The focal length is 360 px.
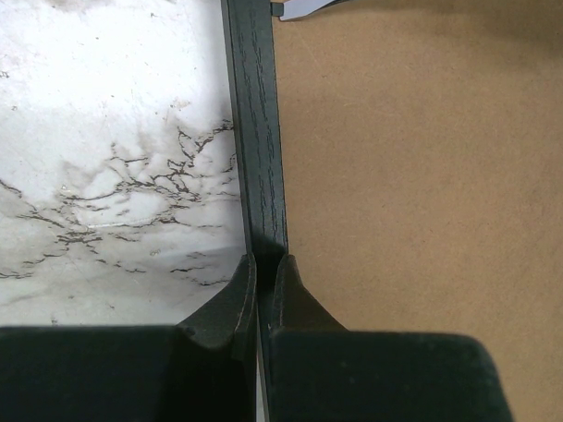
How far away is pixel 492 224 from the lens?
18.1cm

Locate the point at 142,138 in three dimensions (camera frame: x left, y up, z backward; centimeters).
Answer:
(5.2, 2.8, -13.8)

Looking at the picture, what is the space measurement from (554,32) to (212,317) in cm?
19.4

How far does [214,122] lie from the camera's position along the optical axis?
0.14 meters

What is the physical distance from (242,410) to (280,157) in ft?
0.30

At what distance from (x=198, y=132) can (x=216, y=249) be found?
5.0 centimetres

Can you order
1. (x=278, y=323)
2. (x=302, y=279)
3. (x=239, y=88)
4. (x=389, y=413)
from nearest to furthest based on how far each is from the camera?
(x=389, y=413), (x=278, y=323), (x=239, y=88), (x=302, y=279)

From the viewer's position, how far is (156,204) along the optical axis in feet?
0.48

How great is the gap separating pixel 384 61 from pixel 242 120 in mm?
64

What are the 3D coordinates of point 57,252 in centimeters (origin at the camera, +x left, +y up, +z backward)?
(8.6, -1.6, -13.9)

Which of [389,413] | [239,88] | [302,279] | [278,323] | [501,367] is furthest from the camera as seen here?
[501,367]

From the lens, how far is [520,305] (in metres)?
0.20

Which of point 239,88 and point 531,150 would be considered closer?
point 239,88

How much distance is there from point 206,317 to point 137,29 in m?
0.10

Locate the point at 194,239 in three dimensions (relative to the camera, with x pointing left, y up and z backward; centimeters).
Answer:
(3.7, -1.2, -15.3)

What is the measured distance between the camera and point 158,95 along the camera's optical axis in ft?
0.45

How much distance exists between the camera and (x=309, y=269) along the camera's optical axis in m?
0.16

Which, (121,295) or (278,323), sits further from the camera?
(121,295)

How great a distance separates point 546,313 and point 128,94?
247 millimetres

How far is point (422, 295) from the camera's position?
180 mm

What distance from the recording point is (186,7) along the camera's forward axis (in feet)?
0.43

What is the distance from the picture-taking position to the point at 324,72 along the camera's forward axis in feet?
0.47

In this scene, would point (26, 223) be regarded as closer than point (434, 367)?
No
